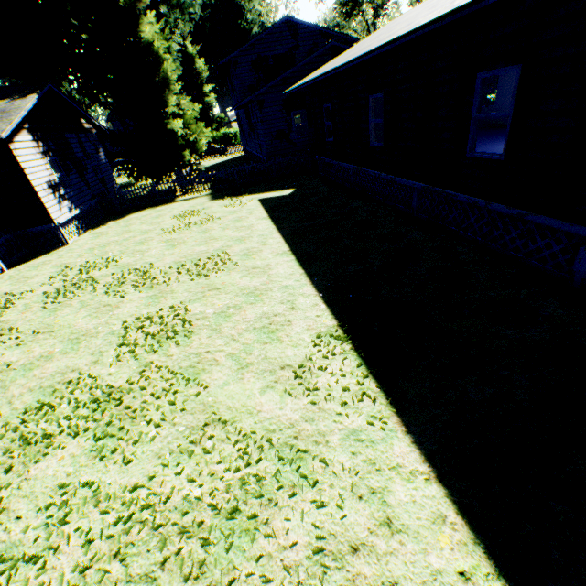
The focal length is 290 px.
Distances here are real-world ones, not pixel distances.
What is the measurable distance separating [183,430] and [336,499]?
7.35 ft

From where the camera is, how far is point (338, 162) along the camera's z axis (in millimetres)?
14328

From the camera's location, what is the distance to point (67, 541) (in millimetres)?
3088

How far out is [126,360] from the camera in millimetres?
5523

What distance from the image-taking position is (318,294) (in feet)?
21.4

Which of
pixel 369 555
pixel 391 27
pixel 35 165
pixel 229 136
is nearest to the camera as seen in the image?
pixel 369 555

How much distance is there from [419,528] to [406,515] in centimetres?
14

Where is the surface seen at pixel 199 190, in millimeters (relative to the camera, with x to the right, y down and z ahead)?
(-5991, -6517, 18703)

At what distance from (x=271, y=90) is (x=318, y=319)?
59.9 feet

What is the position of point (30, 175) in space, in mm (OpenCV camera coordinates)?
(-10821, -4853, 12086)

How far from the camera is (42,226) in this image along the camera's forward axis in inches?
503

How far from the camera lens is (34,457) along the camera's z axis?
13.4 feet

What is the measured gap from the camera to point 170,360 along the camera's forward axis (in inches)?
213

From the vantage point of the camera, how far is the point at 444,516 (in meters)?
2.81

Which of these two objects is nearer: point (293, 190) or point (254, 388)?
point (254, 388)

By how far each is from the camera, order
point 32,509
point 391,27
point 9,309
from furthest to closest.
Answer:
point 391,27
point 9,309
point 32,509

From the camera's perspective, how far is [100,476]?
146 inches

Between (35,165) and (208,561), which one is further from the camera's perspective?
(35,165)

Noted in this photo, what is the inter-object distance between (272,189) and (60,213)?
1024 centimetres

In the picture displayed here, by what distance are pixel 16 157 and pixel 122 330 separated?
10664 mm

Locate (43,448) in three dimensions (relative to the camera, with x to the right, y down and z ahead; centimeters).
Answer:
(-360, 224, 422)

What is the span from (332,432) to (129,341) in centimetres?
470

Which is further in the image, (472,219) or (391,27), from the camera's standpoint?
(391,27)
